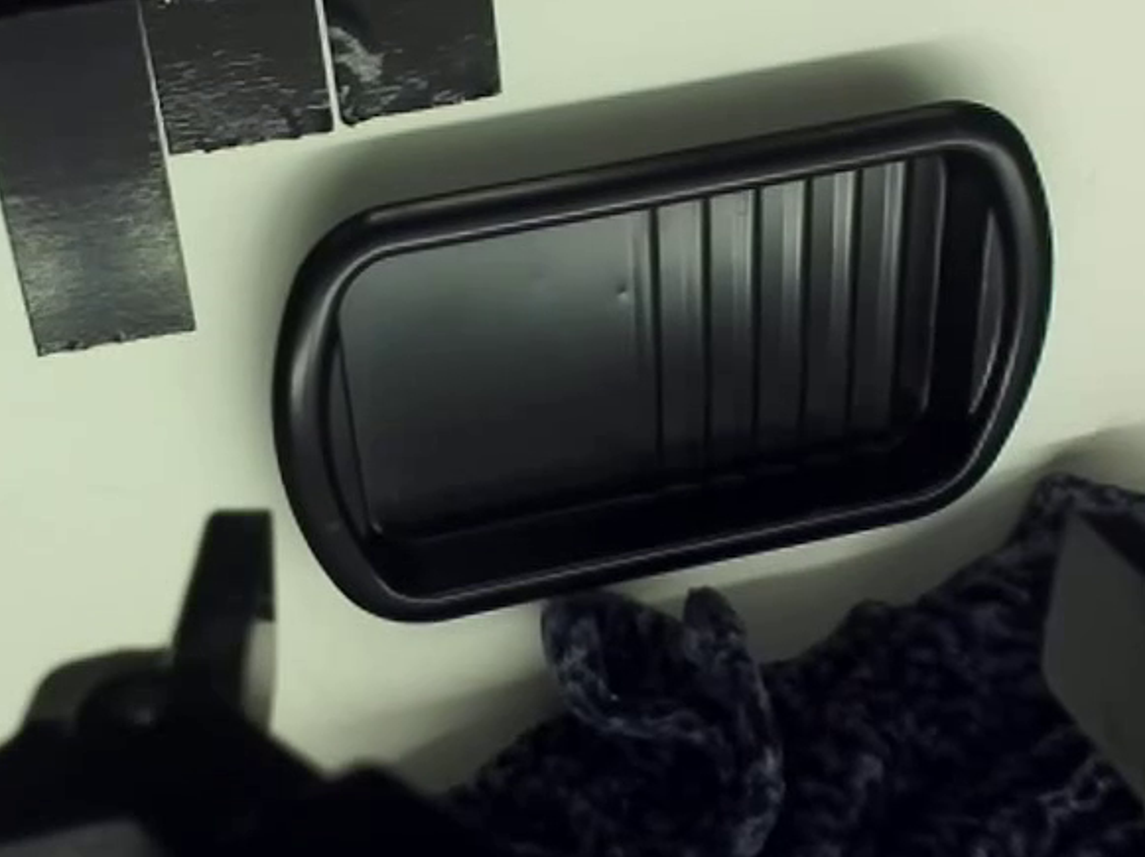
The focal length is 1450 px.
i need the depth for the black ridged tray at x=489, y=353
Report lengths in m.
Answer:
roughly 0.476 metres
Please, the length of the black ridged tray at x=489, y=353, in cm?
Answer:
roughly 25.9 centimetres
